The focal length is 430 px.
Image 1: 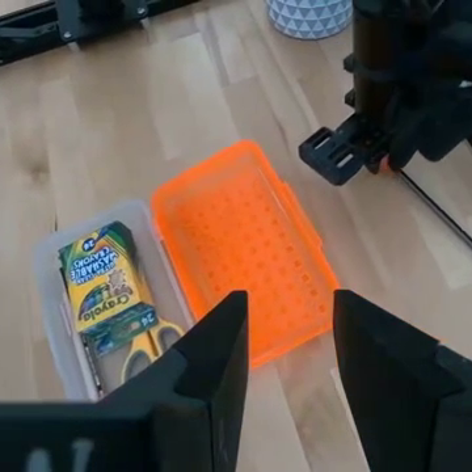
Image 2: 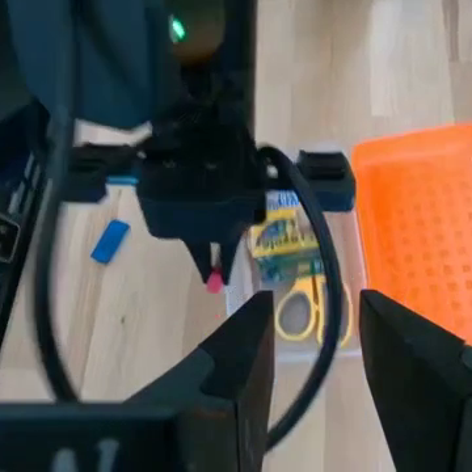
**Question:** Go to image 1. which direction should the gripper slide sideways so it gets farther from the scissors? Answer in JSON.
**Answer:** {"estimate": "right"}

